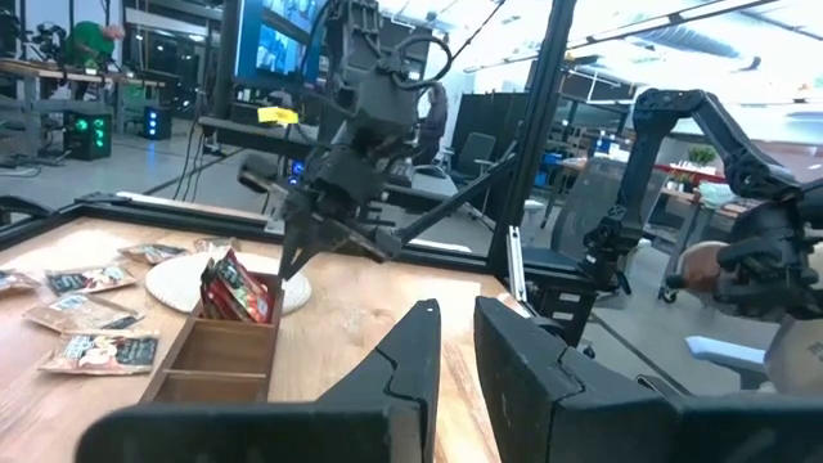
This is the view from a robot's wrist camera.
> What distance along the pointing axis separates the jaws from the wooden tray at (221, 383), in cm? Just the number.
15.0
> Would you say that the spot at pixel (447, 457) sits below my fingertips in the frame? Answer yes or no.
Yes.
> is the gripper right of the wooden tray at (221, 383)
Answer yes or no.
Yes.
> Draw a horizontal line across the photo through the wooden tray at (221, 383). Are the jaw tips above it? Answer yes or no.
Yes.
